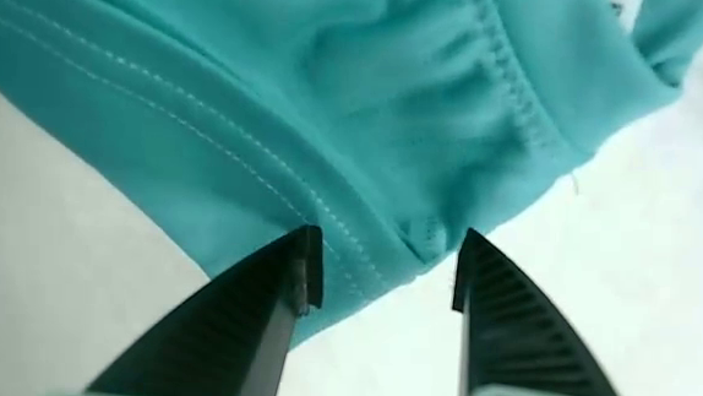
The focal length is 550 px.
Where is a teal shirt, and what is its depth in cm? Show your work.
Location: (254, 20)
Opposite edges: (20, 108), (657, 108)
Apparent size = 657 - 20 = 637 px
Actual size ~ 13.8 cm
Depth = focal length * actual size / apparent size = 550 * 13.8 / 637 = 11.9 cm
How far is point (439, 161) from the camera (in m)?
0.126
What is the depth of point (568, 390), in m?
0.080
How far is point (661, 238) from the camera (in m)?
0.133
